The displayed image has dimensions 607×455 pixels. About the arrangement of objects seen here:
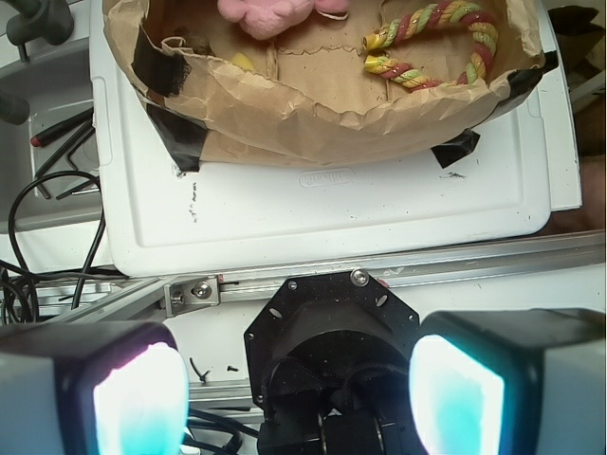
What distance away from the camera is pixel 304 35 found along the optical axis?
0.271 metres

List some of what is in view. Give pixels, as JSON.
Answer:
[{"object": "multicolored rope", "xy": [443, 15]}, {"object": "white lid", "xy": [326, 178]}, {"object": "paper bag", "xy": [313, 134]}]

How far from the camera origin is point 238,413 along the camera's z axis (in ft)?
0.903

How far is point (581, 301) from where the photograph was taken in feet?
0.909

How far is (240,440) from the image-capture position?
0.886 feet

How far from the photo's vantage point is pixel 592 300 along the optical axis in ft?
0.908

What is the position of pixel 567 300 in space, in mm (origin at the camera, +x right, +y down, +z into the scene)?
(269, 66, 277)

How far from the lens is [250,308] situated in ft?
0.929

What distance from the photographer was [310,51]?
0.272 metres

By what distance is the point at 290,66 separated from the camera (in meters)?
0.272

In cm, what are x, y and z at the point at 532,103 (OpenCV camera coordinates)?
(23.3, -12.2, 27.7)
